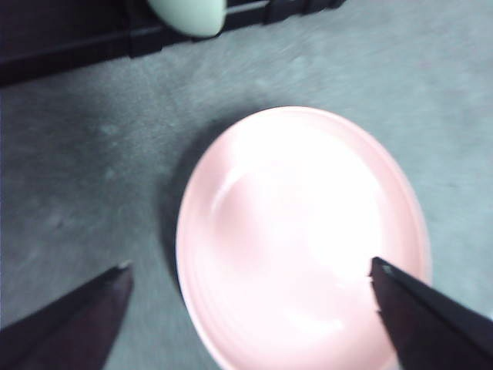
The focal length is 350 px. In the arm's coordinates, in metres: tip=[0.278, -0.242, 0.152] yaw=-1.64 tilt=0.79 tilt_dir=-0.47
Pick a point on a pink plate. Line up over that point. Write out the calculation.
Pink plate: pixel (295, 196)
Going straight down, the gripper lands at: (194, 289)
Offset right in the image: about 0.076 m
Offset up in the image: about 0.069 m
Image right, in the arm's axes = (cos(yaw), sin(yaw)) = (cos(-1.64), sin(-1.64)) = (-0.069, -0.998)
Image up, in the arm's axes = (-sin(yaw), cos(yaw)) = (0.998, -0.069)
Move = offset right * image right + offset up * image up = 0.076 * (-0.069, -0.998) + 0.069 * (0.998, -0.069) = (0.064, -0.081) m
Goal = tip + move = (0.278, -0.242) + (0.064, -0.081) = (0.342, -0.323) m
Distance to move = sqrt(0.064^2 + (-0.081)^2) = 0.103 m
Lined up before moving (within 0.02 m)? 0.103 >= 0.02, so no
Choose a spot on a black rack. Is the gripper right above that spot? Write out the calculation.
Black rack: pixel (64, 35)
Going straight down, the gripper lands at: (194, 289)
Offset right in the image: about -0.095 m
Offset up in the image: about 0.158 m
Image right, in the arm's axes = (cos(yaw), sin(yaw)) = (cos(-1.64), sin(-1.64)) = (-0.069, -0.998)
Image up, in the arm's axes = (-sin(yaw), cos(yaw)) = (0.998, -0.069)
Move = offset right * image right + offset up * image up = -0.095 * (-0.069, -0.998) + 0.158 * (0.998, -0.069) = (0.164, 0.084) m
Goal = tip + move = (0.278, -0.242) + (0.164, 0.084) = (0.442, -0.158) m
Distance to move = sqrt(0.164^2 + 0.084^2) = 0.184 m
Lined up (within 0.02 m)? 0.184 >= 0.02, so no
